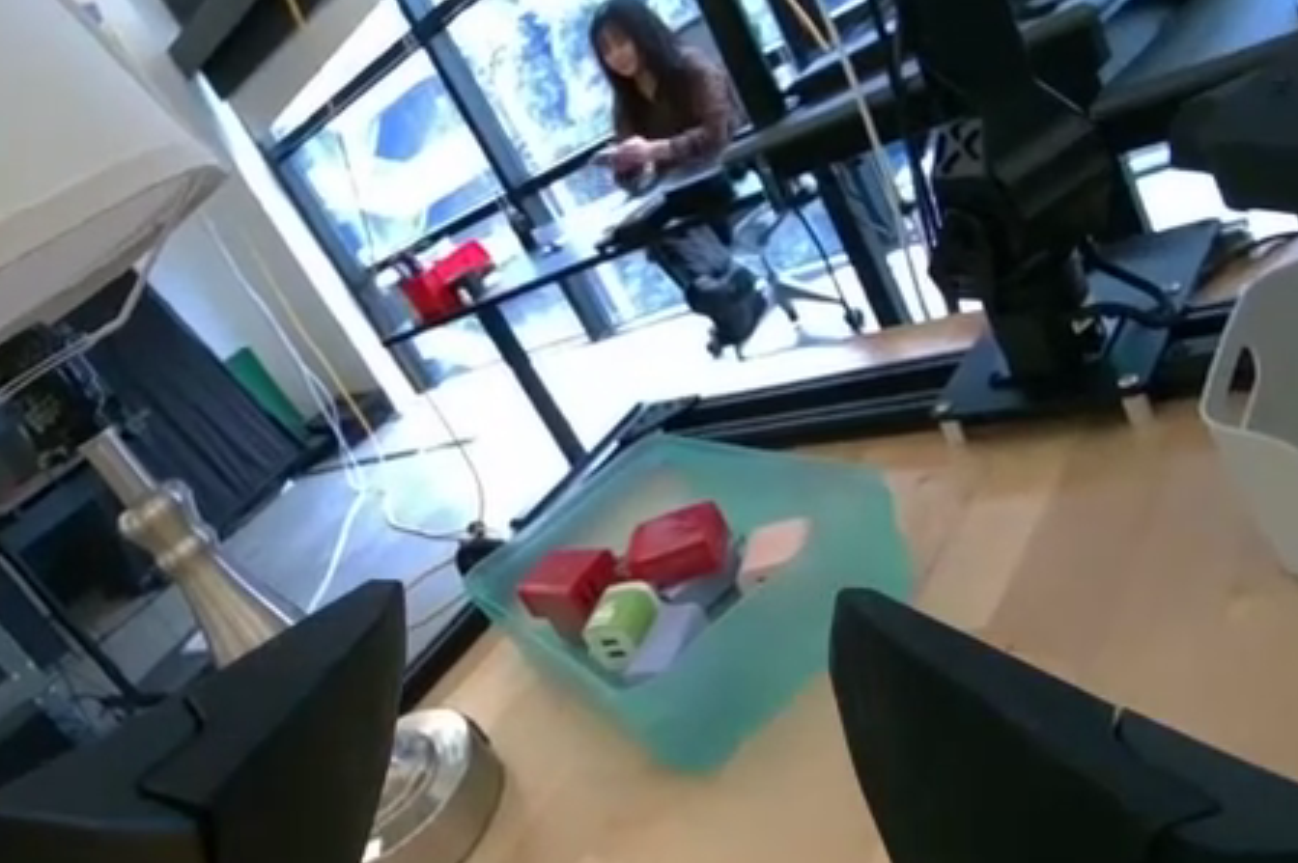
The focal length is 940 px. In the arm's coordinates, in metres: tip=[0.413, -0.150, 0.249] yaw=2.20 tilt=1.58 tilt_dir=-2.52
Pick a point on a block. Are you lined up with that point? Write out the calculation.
Block: at (676, 615)
Going straight down, the gripper lands: below the picture
Error right in the picture ≈ -0.025 m
Error up in the picture ≈ 0.360 m
Picture right, in the arm's axes = (cos(yaw), sin(yaw)) = (cos(2.20), sin(2.20)) = (-0.589, 0.808)
Picture up, in the arm's axes = (-sin(yaw), cos(yaw)) = (-0.808, -0.589)
Move = error right * picture right + error up * picture up = -0.025 * (-0.589, 0.808) + 0.360 * (-0.808, -0.589) = (-0.276, -0.232) m
Target = tip + move = (0.413, -0.150) + (-0.276, -0.232) = (0.137, -0.382) m
Length of the move = sqrt((-0.276)^2 + (-0.232)^2) = 0.361 m
Lined up (within 0.02 m)? 0.361 >= 0.02, so no
